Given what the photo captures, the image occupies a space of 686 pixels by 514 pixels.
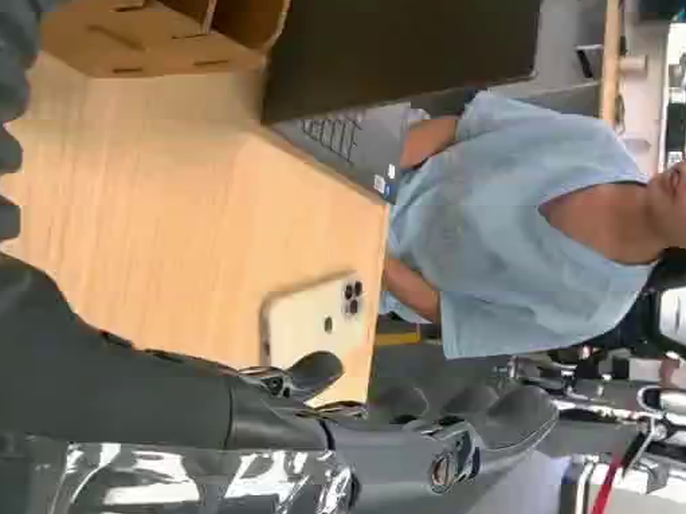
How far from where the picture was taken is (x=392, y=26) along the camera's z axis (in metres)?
0.39

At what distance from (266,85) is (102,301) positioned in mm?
218

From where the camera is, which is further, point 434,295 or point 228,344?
point 434,295

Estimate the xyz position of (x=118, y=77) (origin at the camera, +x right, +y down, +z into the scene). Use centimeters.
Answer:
(-12.5, -10.2, 34.2)

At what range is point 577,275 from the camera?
90.1cm

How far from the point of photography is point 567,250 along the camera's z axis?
2.964 ft

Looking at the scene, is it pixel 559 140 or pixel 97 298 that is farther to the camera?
pixel 559 140

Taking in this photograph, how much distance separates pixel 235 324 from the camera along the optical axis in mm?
478

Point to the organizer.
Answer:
(179,8)

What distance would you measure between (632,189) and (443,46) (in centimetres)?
61.9

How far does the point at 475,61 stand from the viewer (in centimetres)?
34.3

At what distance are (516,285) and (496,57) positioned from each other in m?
0.66

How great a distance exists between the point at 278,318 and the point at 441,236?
1.796ft

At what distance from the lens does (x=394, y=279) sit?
1042 mm

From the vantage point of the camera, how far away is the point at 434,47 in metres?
0.37

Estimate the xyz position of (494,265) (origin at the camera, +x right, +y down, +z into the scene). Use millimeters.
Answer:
(256, 13, 954)

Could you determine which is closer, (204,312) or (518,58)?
(518,58)

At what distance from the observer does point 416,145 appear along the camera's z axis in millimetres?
1037
